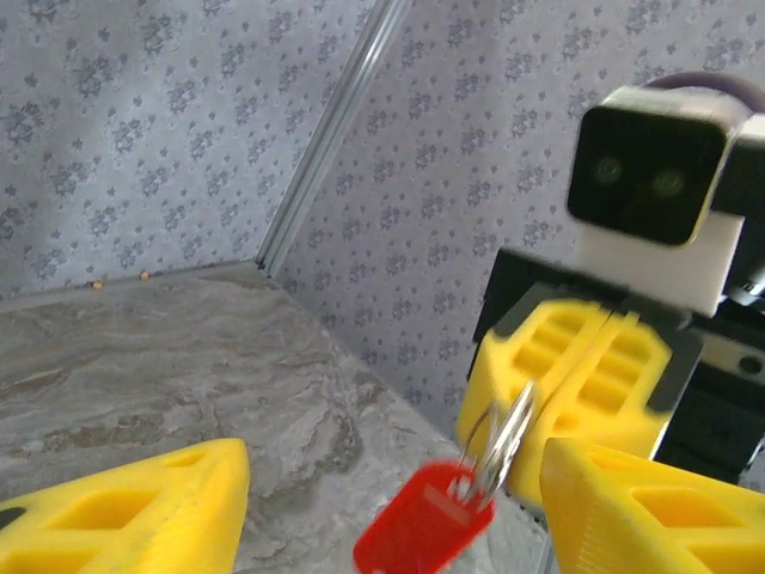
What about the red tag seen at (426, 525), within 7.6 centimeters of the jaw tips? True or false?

true

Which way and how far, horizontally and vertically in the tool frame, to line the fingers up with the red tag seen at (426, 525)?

right: 0.8 centimeters, down: 3.0 centimeters

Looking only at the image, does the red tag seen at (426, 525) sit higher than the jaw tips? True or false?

false

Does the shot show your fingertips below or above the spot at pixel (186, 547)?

above

